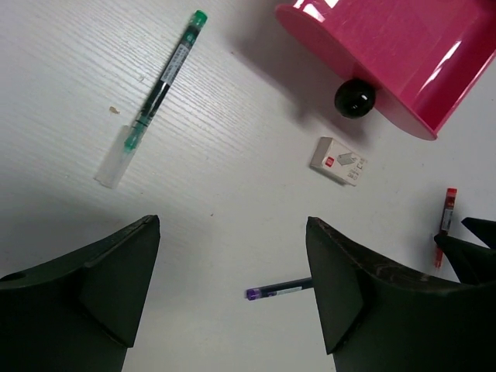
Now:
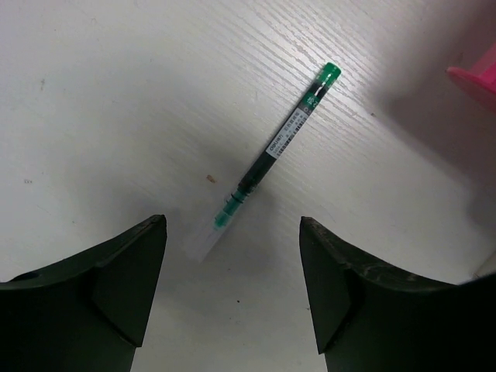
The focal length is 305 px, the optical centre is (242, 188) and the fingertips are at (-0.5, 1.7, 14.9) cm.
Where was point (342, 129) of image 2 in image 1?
[213, 63]
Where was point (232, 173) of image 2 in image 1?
[134, 102]
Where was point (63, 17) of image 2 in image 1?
out of view
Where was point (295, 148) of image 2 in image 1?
[182, 78]
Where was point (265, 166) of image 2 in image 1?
[162, 91]
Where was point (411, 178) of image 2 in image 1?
[263, 99]
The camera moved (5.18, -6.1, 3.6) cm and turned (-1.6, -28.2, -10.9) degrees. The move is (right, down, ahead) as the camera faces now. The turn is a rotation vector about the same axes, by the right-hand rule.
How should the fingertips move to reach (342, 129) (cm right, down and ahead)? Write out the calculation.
In image 1: (213, 63)
Lens distortion: small
Without the rotation = (213, 63) rotated by (1.6, 28.2, 10.9) degrees = (399, 51)
Shift in y = 51 - 129 = -78 px
Pixels from centre = 51 - 188 = -137 px
Depth = (focal length · move down - pixels from centre · move ahead) / shift = (305 · (-6.1) - (-137) · 3.6) / (-78) = (-1860.5 - (-493.2)) / (-78) = -1367.3 / (-78) = 17.5 cm
Right of the camera = (x - centre x) · depth / focal length = (342 - 242) · 17.5 / 305 = 5.7 cm
Down from the camera = (y - centre y) · depth / focal length = (129 - 188) · 17.5 / 305 = -3.4 cm
From the fingertips = (right, down, depth) - fingertips = (5.7, -3.4, 17.5) - (-0.5, 1.7, 14.9) = (6.2, -5.1, 2.6) cm
Between the fingers? no
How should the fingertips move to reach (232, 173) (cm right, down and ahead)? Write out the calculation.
In image 1: (134, 102)
Lens distortion: small
Without the rotation = (134, 102) rotated by (1.6, 28.2, 10.9) degrees = (306, 92)
Shift in y = 92 - 173 = -81 px
Pixels from centre = 92 - 188 = -96 px
Depth = (focal length · move down - pixels from centre · move ahead) / shift = (305 · (-6.1) - (-96) · 3.6) / (-81) = (-1860.5 - (-345.6)) / (-81) = -1514.9 / (-81) = 18.7 cm
Right of the camera = (x - centre x) · depth / focal length = (232 - 242) · 18.7 / 305 = -0.6 cm
Down from the camera = (y - centre y) · depth / focal length = (173 - 188) · 18.7 / 305 = -0.9 cm
From the fingertips = (right, down, depth) - fingertips = (-0.6, -0.9, 18.7) - (-0.5, 1.7, 14.9) = (-0.1, -2.6, 3.8) cm
Between the fingers? no
